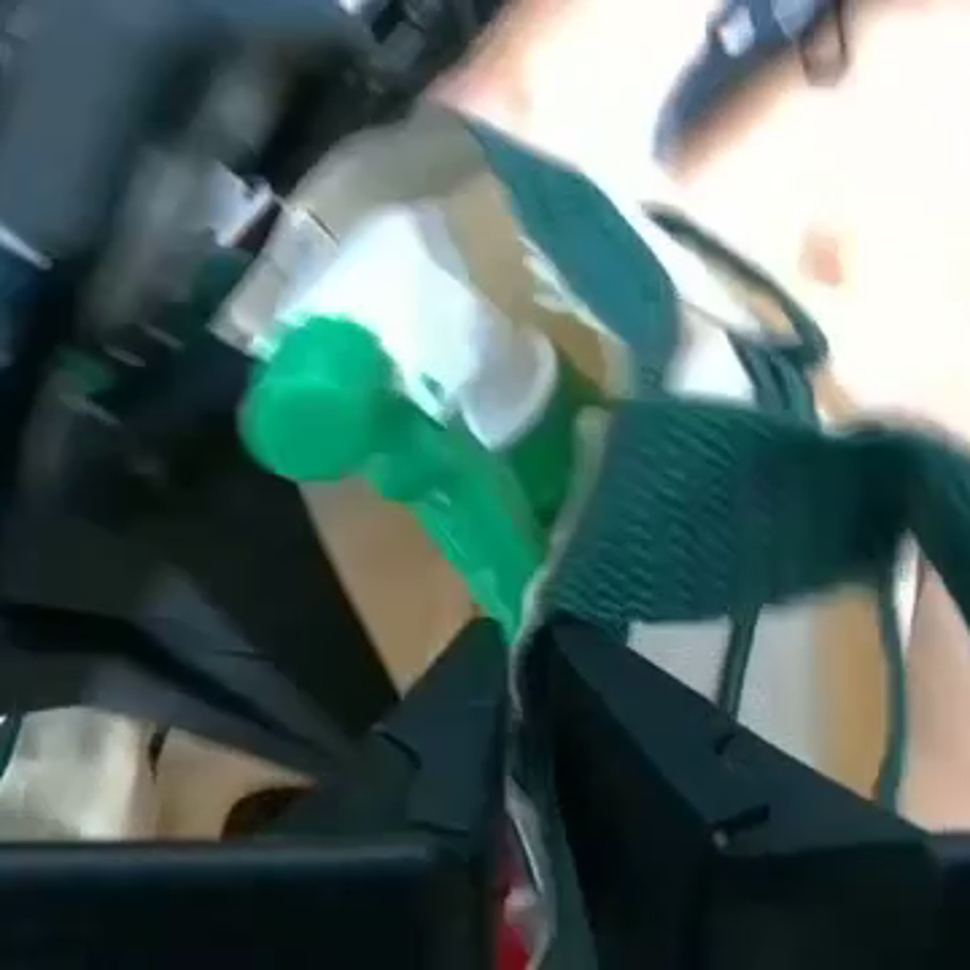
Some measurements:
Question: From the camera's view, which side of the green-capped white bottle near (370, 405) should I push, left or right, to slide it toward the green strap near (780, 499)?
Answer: left

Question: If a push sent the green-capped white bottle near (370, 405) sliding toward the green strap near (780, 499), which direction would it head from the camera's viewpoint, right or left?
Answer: right

